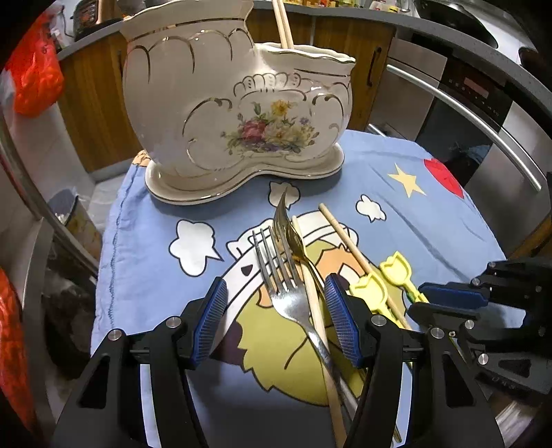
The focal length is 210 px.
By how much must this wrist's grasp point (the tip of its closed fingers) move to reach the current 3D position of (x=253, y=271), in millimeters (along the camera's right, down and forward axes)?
(-15, -6, 9)

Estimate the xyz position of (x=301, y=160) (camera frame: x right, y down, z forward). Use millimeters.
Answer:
(20, -54, 165)

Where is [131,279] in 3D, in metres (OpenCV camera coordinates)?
(-0.101, 0.036, 0.120)

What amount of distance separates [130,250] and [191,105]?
112mm

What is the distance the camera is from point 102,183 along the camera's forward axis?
2.868 ft

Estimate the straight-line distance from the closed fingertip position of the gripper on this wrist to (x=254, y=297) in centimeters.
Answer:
1.7

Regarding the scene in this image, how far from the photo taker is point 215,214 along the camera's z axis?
16.4 cm

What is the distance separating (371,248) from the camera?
0.16 meters

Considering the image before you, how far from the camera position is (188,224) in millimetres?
154

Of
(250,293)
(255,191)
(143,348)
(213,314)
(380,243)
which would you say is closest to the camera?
(143,348)

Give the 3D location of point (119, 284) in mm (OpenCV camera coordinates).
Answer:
(-109, 40, 115)

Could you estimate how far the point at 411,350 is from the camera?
2.32 inches

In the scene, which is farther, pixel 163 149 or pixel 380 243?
pixel 380 243

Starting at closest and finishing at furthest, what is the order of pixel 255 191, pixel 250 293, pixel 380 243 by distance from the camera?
pixel 250 293
pixel 380 243
pixel 255 191

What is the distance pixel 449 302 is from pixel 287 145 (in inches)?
6.66

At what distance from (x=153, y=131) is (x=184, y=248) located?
0.08 meters

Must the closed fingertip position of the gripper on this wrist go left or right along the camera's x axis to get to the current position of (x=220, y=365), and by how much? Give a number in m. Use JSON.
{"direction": "left", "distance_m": 0.032}

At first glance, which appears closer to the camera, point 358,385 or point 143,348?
point 143,348

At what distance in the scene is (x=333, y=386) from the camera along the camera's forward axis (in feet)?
0.31

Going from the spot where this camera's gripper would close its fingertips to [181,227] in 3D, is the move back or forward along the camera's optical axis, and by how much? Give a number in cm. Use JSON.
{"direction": "forward", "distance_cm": 2.1}

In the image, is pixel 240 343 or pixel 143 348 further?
pixel 240 343

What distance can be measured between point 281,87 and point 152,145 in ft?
0.30

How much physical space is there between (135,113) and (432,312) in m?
0.23

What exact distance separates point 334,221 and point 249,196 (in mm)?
74

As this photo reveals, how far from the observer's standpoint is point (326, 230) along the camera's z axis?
16.6 cm

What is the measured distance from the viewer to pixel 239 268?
14.0 cm

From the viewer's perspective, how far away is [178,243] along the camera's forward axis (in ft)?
0.47
